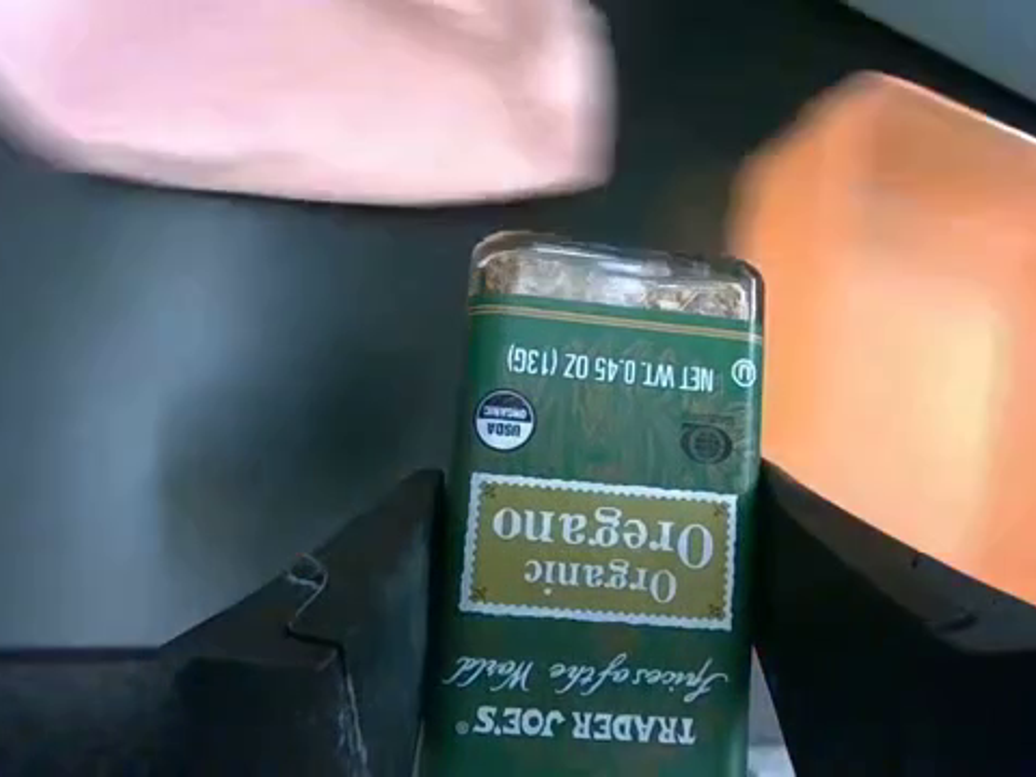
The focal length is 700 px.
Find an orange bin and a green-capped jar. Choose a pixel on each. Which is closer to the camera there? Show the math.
Orange bin: pixel (996, 391), depth ≈ 36.2 cm
Green-capped jar: pixel (588, 661), depth ≈ 8.8 cm
Compare the depths: 8.8 < 36.2
Closer: green-capped jar
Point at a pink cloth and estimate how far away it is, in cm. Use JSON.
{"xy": [348, 100], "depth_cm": 20.5}
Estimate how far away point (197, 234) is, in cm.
23.9
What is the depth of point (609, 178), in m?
0.29
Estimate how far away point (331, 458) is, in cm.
25.4
